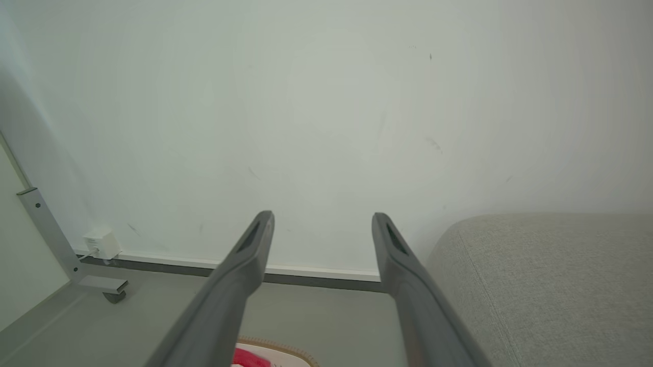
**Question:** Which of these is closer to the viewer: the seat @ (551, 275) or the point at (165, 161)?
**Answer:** The seat @ (551, 275) sits closer.

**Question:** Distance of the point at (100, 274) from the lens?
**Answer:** About 33.4 in from the camera.

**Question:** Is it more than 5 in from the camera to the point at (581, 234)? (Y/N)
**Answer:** Y

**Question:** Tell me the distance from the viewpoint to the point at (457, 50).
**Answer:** Somewhere near 17.1 in.

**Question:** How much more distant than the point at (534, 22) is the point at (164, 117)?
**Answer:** 8.3 in more distance.

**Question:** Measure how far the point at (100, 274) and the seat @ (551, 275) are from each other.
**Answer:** That's roughly 47.3 in.

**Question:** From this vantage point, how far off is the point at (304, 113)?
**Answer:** 21.1 in, roughly.

